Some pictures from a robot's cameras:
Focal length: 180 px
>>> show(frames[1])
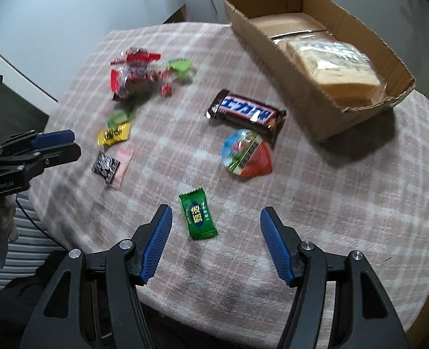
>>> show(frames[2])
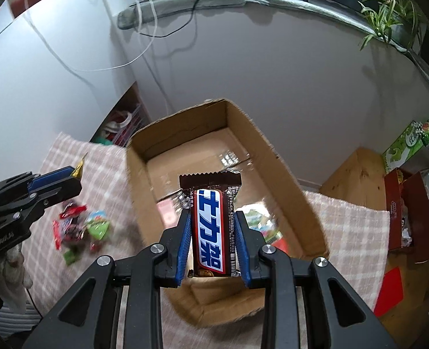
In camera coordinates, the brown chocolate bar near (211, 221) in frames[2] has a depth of 10.7 centimetres.
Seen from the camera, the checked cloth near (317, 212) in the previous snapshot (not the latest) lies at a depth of 14.8 centimetres.
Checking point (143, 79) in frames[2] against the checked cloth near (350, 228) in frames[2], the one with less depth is the checked cloth near (350, 228) in frames[2].
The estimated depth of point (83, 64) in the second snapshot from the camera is 35.7 centimetres.
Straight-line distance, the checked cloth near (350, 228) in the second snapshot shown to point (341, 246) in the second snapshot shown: 3.5 centimetres.
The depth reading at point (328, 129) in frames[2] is 54.5 centimetres.
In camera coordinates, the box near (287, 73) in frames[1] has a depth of 14.3 centimetres.
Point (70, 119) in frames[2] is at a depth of 39.3 centimetres.
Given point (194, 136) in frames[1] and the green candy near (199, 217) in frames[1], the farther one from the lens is point (194, 136) in frames[1].
